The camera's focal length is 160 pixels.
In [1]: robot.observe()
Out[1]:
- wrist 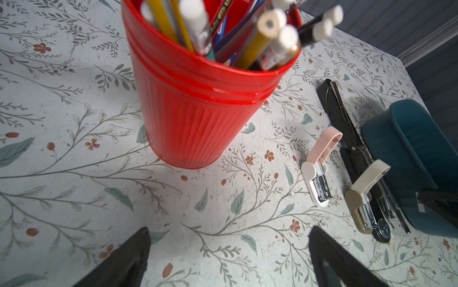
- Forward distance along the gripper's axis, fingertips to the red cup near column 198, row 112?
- 2.6 cm
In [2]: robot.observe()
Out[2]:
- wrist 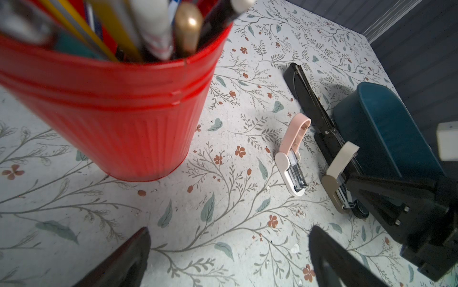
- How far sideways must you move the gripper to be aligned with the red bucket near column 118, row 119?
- left by 4.2 cm
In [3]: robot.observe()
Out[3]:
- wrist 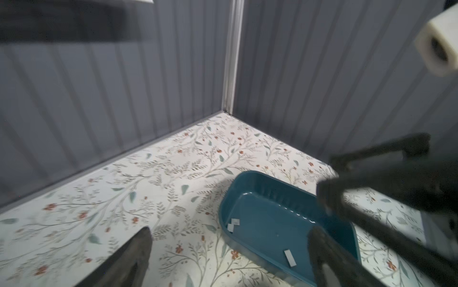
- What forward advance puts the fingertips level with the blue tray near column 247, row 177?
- 24.9 cm
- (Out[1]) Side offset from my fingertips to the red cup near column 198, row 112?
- left by 1.6 cm
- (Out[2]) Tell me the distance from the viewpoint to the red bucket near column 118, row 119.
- 6.3 cm
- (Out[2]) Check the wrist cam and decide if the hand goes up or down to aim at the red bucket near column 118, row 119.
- up
